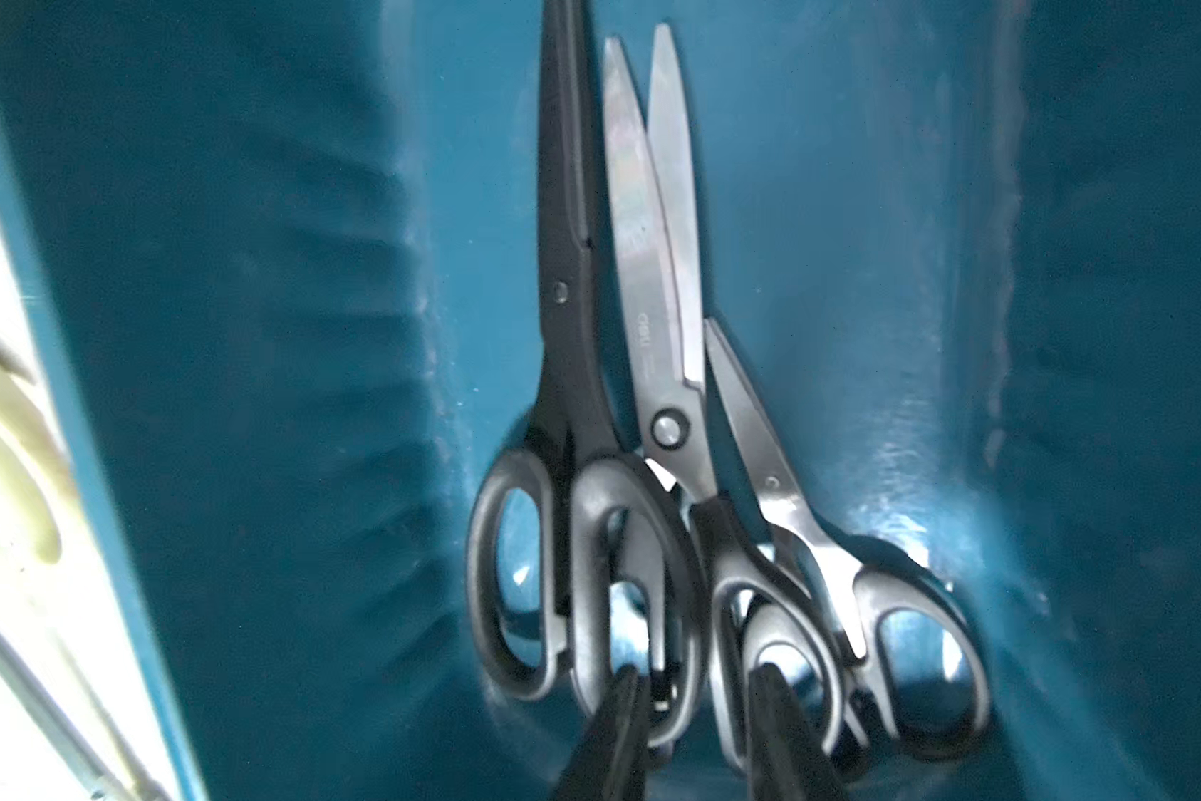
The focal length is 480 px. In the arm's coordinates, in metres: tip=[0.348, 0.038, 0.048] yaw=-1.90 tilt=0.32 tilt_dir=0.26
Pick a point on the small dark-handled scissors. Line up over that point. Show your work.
Small dark-handled scissors: at (583, 479)
Spot straight below the gripper: (686, 640)
Error right in the picture ≈ -0.024 m
Error up in the picture ≈ 0.034 m
Picture right, in the arm's axes = (cos(yaw), sin(yaw)) = (cos(-1.90), sin(-1.90)) = (-0.323, -0.946)
Picture up, in the arm's axes = (-sin(yaw), cos(yaw)) = (0.946, -0.323)
Move = error right · picture right + error up · picture up = -0.024 · (-0.323, -0.946) + 0.034 · (0.946, -0.323) = (0.040, 0.012) m
Target = tip + move = (0.348, 0.038) + (0.040, 0.012) = (0.388, 0.050) m
Length of the move = √(0.040² + 0.012²) = 0.042 m
Lined up to begin with (within 0.02 m)? 0.042 ≥ 0.02, so no
